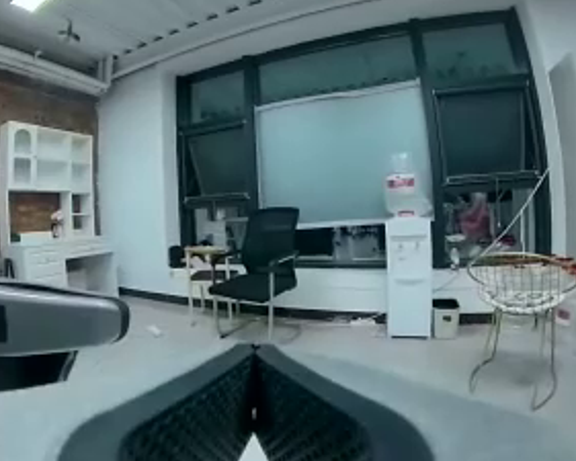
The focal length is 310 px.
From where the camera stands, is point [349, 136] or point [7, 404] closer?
point [7, 404]
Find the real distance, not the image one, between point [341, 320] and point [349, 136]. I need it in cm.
161 centimetres
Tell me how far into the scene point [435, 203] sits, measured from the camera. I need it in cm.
248 centimetres
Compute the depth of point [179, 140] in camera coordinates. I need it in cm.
327 centimetres
